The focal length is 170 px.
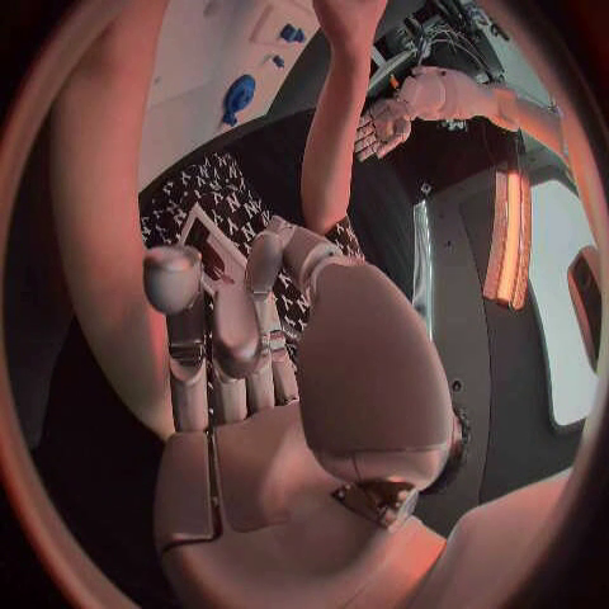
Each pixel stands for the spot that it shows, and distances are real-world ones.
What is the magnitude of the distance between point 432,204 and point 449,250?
80.3 centimetres

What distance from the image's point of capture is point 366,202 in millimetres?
1265

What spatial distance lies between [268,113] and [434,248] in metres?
2.23

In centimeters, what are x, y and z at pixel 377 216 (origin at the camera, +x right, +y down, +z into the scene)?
(68.0, -61.3, 136.4)

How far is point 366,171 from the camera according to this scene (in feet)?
4.44

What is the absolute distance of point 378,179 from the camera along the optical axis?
1502 millimetres

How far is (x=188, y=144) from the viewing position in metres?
0.19

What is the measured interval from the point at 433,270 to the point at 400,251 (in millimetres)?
527

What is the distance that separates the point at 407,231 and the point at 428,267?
17.26 inches

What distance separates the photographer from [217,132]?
0.24 metres

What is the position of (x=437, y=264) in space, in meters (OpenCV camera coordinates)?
(1.601, -0.356, 1.622)

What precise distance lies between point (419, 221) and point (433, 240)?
0.43 meters

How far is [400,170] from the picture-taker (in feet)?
6.61

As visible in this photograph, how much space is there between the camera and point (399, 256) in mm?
1559

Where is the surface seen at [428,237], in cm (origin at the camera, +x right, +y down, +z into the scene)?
(168.6, -68.4, 184.2)

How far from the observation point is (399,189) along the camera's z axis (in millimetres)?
1866

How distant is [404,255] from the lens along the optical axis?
5.447ft

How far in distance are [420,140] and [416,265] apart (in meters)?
1.45
